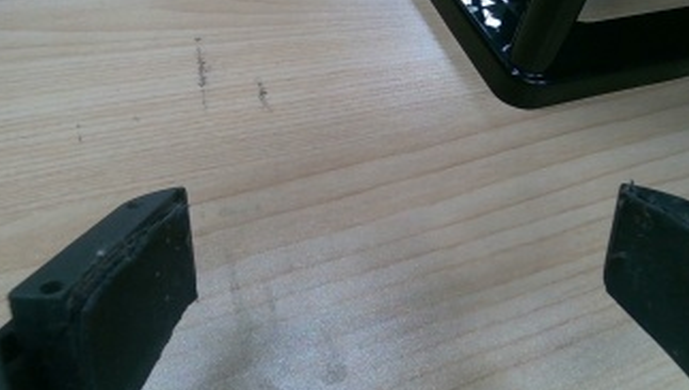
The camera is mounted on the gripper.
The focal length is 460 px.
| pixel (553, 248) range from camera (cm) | 14.1 |
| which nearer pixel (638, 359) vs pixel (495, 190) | pixel (638, 359) |
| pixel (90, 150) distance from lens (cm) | 15.6 |
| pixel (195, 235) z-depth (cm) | 13.9 |
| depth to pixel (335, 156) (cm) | 15.7 |
